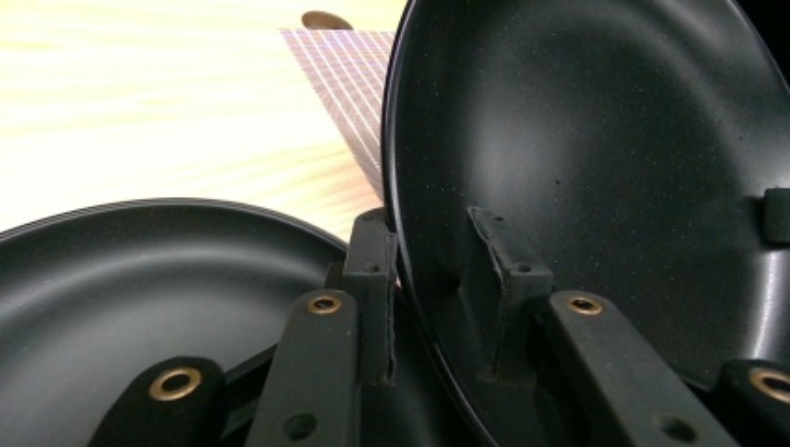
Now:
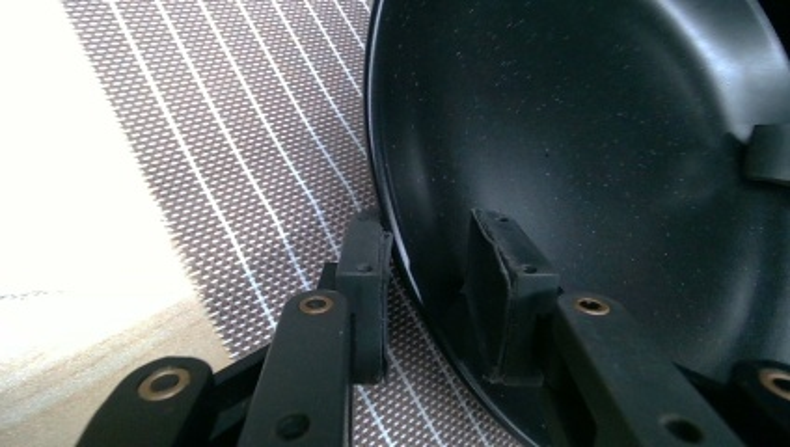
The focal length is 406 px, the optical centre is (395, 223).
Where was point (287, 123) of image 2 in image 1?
hidden
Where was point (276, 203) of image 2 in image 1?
hidden
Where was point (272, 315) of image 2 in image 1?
hidden
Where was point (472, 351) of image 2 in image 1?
on the gripper
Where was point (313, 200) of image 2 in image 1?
hidden
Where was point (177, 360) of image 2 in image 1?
on the gripper
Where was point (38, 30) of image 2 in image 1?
[342, 156]
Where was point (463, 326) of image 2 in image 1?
on the gripper
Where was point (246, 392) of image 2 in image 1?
on the gripper
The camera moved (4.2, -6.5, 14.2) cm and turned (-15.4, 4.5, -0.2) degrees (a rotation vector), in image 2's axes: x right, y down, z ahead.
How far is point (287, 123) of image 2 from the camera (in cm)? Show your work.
Same point in image 1: hidden, so can't triangulate
Depth ≈ 13.2 cm
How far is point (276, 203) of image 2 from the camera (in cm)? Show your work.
Same point in image 1: hidden, so can't triangulate
Depth ≈ 12.1 cm
